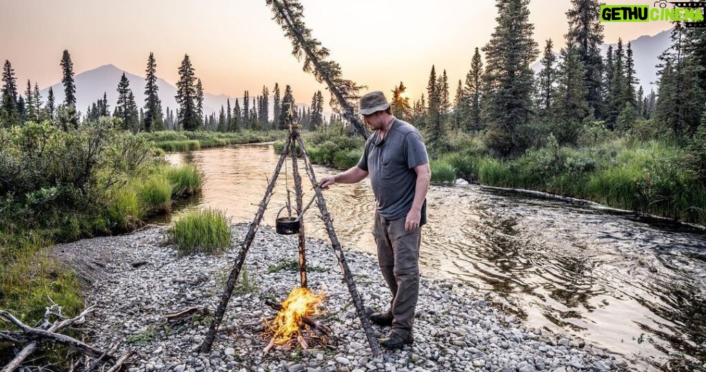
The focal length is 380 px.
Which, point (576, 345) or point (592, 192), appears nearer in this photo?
point (576, 345)

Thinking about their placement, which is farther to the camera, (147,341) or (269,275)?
(269,275)

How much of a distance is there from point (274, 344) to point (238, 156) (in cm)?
3726

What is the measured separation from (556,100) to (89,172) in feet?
88.3

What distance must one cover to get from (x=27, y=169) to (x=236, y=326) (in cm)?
884

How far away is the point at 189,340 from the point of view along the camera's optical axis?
16.0 feet

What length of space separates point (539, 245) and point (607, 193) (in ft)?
23.4

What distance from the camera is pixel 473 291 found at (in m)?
7.54

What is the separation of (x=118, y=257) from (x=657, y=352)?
1000cm

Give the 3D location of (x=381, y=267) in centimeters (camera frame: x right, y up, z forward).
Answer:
(37, -107, 497)

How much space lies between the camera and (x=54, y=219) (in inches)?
384

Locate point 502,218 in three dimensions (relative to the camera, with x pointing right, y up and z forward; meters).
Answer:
(5.51, -1.18, 13.99)

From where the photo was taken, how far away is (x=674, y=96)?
1942 centimetres

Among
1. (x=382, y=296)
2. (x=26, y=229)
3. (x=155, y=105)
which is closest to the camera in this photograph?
(x=382, y=296)

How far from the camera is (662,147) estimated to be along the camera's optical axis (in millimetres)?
17531

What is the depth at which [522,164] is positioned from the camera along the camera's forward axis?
21344mm

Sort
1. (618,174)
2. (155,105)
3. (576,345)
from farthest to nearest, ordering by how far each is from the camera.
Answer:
(155,105)
(618,174)
(576,345)

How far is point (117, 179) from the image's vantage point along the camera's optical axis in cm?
1235

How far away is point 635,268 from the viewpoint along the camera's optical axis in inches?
346

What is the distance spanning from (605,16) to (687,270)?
7818 mm

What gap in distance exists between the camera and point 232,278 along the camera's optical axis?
4.66 meters

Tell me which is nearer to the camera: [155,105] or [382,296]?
[382,296]

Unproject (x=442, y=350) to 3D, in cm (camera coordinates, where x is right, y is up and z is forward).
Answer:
(113, -210, 484)
